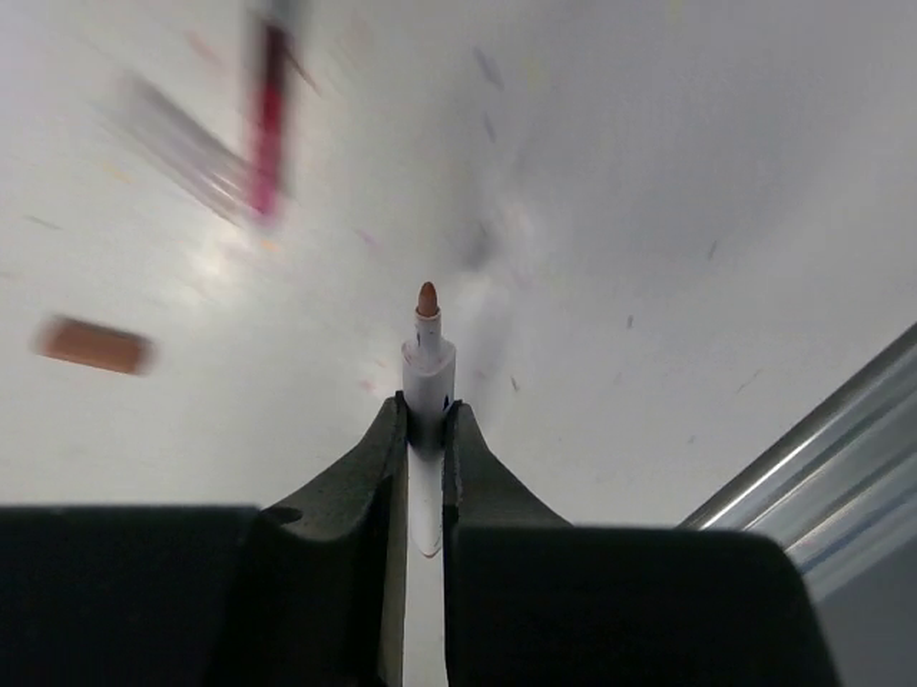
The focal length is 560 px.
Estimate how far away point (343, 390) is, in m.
0.21
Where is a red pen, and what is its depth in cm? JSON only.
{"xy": [270, 120], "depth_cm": 15.5}
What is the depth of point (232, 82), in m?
0.15
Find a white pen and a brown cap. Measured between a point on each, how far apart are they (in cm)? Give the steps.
White pen: at (427, 365), depth ≈ 13.1 cm
Brown cap: at (93, 345), depth ≈ 19.2 cm
Offset across the image ≈ 11.9 cm
Depth offset = 19.2 − 13.1 = 6.1 cm
Distance = √(offset across the image² + depth offset²) = √(11.9² + 6.1²) = 13.4 cm
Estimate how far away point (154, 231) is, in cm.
17.4
